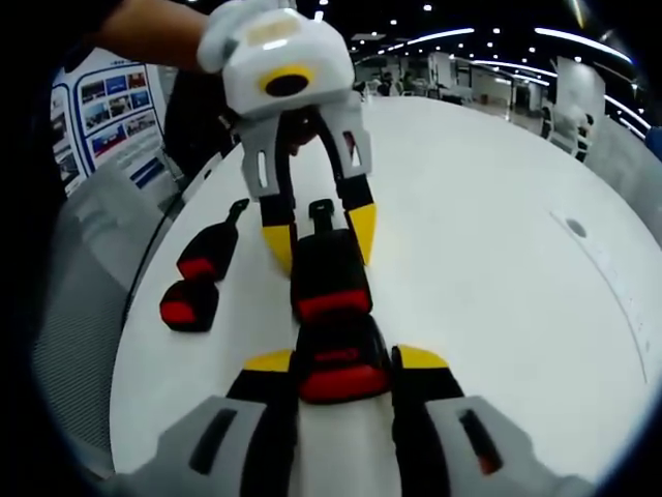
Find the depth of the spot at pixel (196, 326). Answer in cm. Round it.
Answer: 14 cm.
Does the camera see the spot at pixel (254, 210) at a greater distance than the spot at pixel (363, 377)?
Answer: Yes.
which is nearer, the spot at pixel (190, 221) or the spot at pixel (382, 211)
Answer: The spot at pixel (382, 211).
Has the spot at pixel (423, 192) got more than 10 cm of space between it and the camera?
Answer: Yes.
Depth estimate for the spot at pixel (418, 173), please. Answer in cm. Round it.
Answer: 29 cm.
